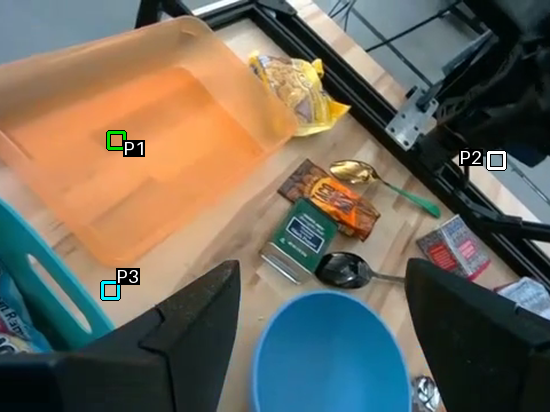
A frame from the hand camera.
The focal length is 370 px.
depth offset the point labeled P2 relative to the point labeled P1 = 2.16 m
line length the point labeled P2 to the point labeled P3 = 2.83 m
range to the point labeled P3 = 0.32 m
